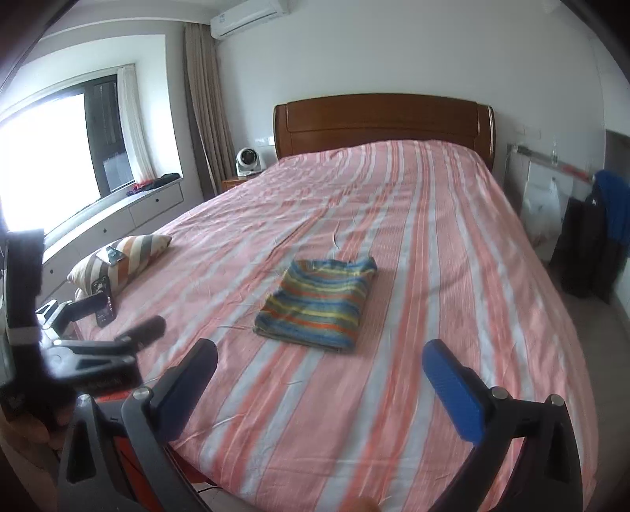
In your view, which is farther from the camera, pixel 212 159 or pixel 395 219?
pixel 212 159

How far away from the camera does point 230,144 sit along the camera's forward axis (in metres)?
2.308

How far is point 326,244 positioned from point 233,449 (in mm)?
541

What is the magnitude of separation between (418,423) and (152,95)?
130.57 inches

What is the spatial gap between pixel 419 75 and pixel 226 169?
7.076 feet

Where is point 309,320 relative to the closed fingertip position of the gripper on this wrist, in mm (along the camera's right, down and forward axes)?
(-13, 49, 286)

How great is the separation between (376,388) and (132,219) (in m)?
2.326

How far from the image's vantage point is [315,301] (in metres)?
0.455

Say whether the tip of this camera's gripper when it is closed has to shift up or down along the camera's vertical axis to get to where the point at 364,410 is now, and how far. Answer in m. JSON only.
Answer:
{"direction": "down", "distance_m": 0.149}

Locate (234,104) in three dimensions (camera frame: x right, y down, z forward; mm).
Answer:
(-853, -1747, 2015)

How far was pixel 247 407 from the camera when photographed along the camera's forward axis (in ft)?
0.971

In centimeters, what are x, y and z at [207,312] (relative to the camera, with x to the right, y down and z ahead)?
(-22.8, 8.7, 47.2)

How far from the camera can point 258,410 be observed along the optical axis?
0.960 ft

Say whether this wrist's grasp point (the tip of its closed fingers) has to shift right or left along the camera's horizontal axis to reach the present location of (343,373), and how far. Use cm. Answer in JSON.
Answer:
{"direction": "right", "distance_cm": 3.9}

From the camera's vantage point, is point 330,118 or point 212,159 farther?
point 212,159

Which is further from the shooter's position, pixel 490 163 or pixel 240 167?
pixel 240 167

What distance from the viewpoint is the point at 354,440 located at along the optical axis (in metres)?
0.248

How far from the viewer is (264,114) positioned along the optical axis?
6.430 feet

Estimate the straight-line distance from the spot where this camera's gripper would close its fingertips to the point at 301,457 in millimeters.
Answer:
219

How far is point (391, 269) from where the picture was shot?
540mm

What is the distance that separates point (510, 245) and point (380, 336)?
554 mm

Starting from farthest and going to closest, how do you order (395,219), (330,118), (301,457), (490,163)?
(330,118) > (490,163) > (395,219) > (301,457)

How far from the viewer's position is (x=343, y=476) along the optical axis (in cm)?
21.0

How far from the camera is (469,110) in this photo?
1.146m

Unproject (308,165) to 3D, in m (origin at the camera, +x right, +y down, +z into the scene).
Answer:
(-0.056, -0.749, 1.625)

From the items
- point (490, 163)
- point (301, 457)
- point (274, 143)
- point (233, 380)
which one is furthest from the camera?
point (274, 143)

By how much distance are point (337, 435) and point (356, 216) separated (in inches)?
27.03
